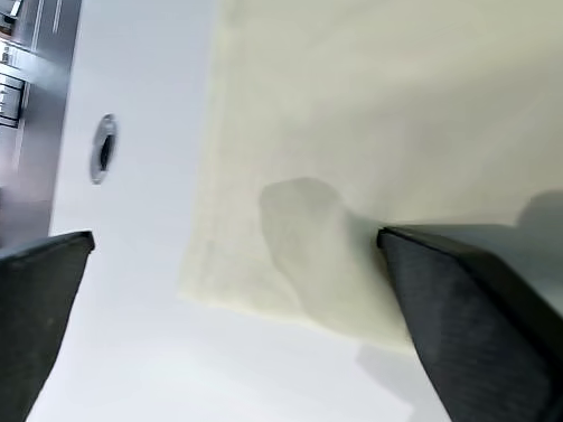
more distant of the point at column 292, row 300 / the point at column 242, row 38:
The point at column 242, row 38
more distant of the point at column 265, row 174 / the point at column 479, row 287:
The point at column 265, row 174
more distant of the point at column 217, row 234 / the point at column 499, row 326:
The point at column 217, row 234
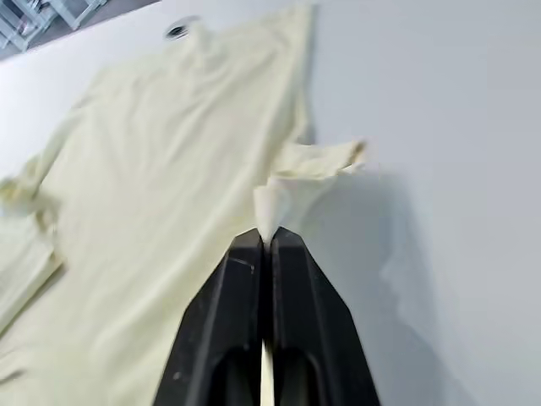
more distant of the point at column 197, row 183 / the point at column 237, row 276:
The point at column 197, row 183
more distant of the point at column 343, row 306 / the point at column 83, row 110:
The point at column 83, row 110
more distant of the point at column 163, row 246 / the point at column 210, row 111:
The point at column 210, row 111
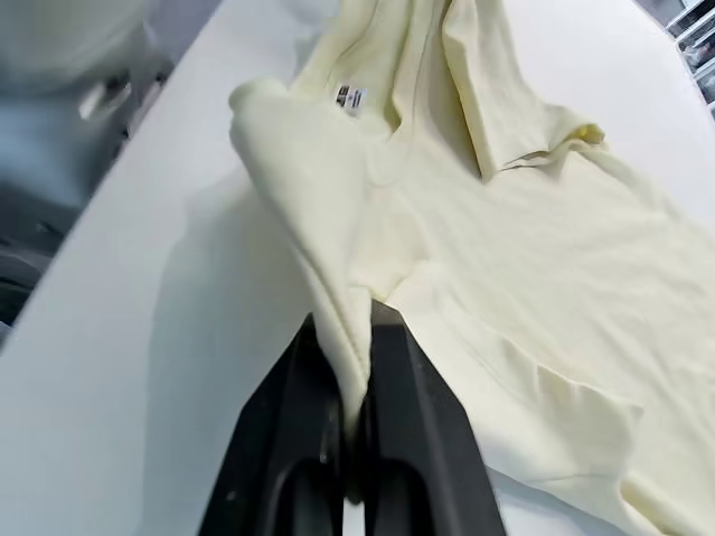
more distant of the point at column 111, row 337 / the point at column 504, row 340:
The point at column 504, row 340
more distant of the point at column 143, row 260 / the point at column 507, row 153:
The point at column 507, row 153
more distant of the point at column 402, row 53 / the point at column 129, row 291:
The point at column 402, row 53
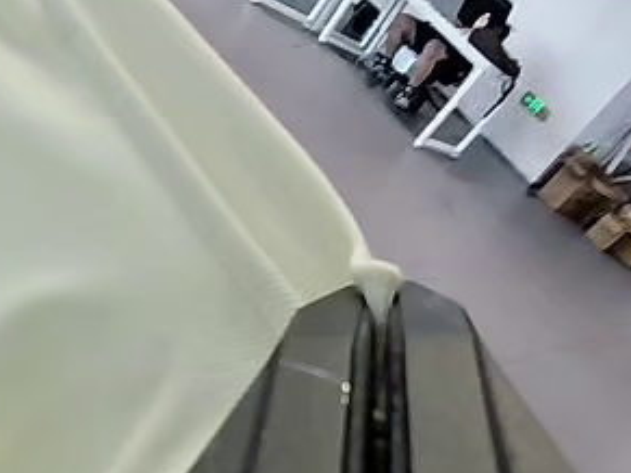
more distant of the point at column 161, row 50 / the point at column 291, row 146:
The point at column 161, row 50
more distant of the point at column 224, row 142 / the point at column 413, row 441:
The point at column 224, row 142
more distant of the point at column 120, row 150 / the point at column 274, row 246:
The point at column 120, row 150
